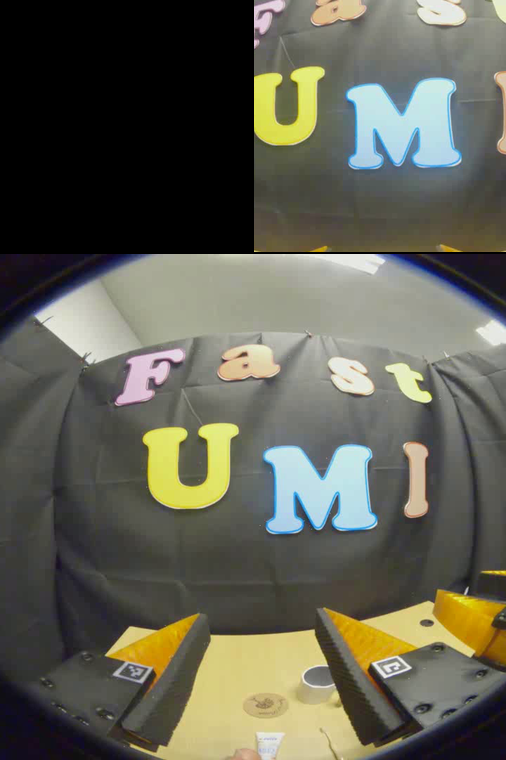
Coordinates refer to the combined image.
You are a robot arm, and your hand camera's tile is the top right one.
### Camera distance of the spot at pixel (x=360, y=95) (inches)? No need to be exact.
28 inches

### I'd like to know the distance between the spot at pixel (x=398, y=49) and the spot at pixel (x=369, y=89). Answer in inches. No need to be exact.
8 inches

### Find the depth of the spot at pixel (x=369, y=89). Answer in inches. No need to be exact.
28 inches

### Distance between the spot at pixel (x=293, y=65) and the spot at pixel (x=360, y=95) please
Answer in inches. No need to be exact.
12 inches

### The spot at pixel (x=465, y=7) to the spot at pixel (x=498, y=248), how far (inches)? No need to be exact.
42 inches

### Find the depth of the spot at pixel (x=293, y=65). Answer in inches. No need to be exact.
30 inches

